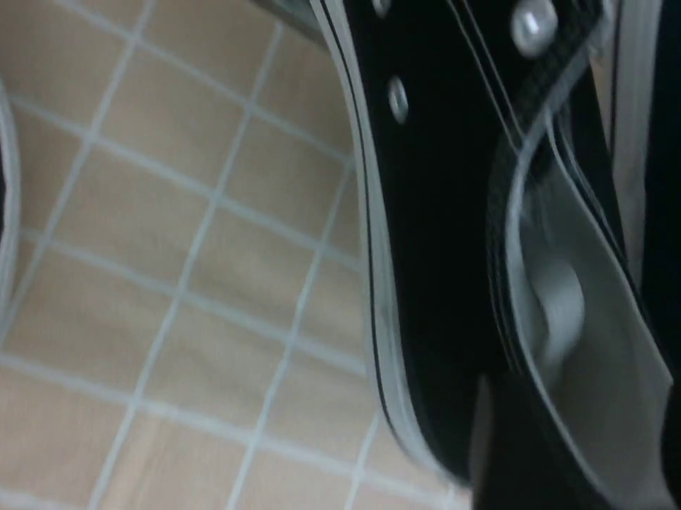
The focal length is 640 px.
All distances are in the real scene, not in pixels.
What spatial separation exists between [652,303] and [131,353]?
0.179 meters

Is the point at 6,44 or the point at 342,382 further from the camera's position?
the point at 342,382

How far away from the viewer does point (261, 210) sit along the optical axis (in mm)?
261

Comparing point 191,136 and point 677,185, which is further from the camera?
point 191,136

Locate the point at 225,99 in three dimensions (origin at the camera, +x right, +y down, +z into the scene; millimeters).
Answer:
(-46, -62, 259)

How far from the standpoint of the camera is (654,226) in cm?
21.2

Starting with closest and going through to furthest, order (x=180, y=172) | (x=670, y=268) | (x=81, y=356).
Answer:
(x=670, y=268) < (x=81, y=356) < (x=180, y=172)

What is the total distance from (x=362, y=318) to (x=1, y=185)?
14.7cm

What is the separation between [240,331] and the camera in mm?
252

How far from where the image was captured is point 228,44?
262mm

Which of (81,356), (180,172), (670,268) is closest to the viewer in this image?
(670,268)

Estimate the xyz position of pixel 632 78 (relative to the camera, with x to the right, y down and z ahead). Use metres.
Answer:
(0.107, -0.065, 0.236)

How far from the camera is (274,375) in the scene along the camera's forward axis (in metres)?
0.256

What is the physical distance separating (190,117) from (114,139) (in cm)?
3.0

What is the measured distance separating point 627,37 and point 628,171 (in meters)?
0.054

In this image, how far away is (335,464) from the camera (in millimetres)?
263

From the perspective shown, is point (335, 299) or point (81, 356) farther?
point (335, 299)

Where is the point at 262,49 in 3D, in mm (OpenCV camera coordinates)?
(-32, -85, 268)

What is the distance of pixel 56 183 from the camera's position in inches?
9.01

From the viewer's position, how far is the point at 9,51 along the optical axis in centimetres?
22.7

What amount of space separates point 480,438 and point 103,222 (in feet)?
0.577

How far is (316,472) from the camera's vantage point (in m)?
0.259
